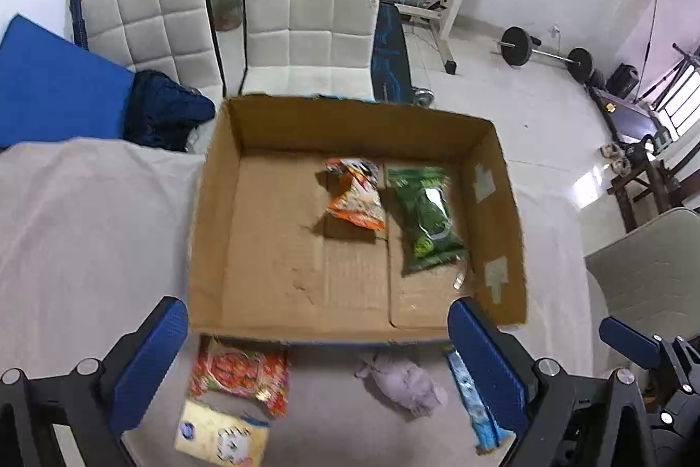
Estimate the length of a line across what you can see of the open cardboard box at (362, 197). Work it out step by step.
Actual span: about 26.7 cm
Endpoints: (355, 342), (368, 102)
Apparent span = sqrt((368 - 355)^2 + (342 - 102)^2) = 240 px
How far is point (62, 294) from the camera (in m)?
0.314
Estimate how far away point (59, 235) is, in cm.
34.6
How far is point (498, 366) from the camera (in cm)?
7.0
